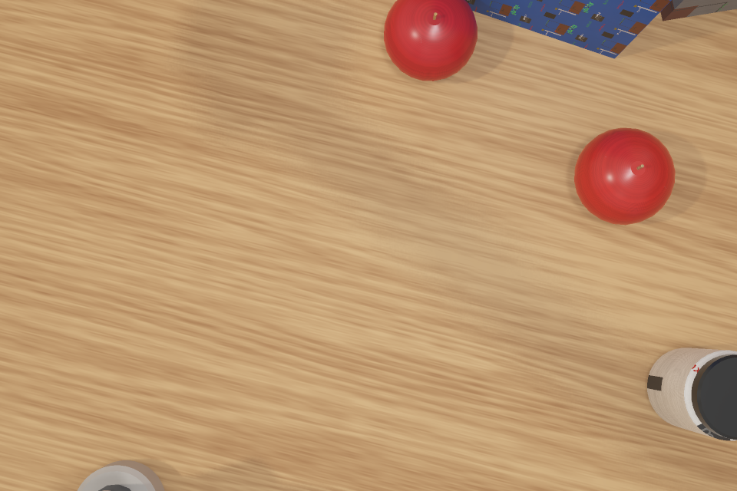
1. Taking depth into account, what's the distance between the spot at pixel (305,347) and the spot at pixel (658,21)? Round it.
~43 cm
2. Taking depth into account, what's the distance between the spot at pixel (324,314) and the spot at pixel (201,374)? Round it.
~12 cm
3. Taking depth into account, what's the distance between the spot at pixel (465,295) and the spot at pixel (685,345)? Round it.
~19 cm
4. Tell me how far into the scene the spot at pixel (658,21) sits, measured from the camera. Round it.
Somewhere near 78 cm.
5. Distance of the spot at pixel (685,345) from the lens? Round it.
Approximately 76 cm.
